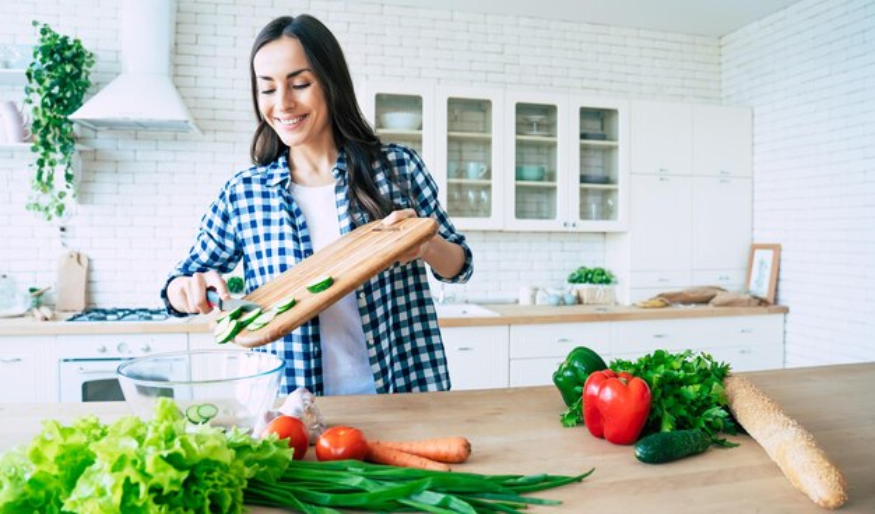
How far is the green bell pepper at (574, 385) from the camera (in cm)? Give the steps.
Endpoints: (595, 351), (562, 424)
Physical size ~ 18.7 cm
Size in pixels = sqrt((595 - 562)**2 + (424 - 351)**2) = 80 px
Focal length ~ 650 px
Distance from the camera = focal length * physical size / size in pixels = 650 * 18.7 / 80 = 151.9 cm
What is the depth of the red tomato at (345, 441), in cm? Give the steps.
Endpoints: (315, 444), (368, 443)
Physical size ~ 9.5 cm
Size in pixels = sqrt((368 - 315)**2 + (444 - 443)**2) = 53 px
Distance from the camera = focal length * physical size / size in pixels = 650 * 9.5 / 53 = 116.5 cm
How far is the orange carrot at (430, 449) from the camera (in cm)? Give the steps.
Endpoints: (378, 443), (470, 443)
Physical size ~ 17.1 cm
Size in pixels = 470 - 378 = 92 px
Distance from the camera = focal length * physical size / size in pixels = 650 * 17.1 / 92 = 120.8 cm
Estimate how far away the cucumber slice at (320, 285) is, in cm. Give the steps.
Endpoints: (307, 291), (333, 278)
Physical size ~ 5.8 cm
Size in pixels = sqrt((333 - 307)**2 + (291 - 278)**2) = 29 px
Distance from the camera = focal length * physical size / size in pixels = 650 * 5.8 / 29 = 130.0 cm
